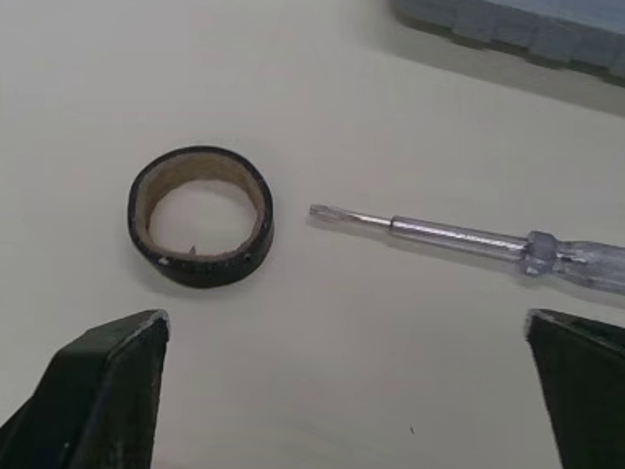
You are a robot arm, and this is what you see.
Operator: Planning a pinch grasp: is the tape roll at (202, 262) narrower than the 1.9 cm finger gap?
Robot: no
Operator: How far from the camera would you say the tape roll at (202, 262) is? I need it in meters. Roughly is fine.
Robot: 0.18 m
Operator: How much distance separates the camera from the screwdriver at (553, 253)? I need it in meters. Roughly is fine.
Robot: 0.18 m
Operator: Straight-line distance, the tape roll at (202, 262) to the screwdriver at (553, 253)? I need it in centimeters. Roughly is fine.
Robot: 10 cm
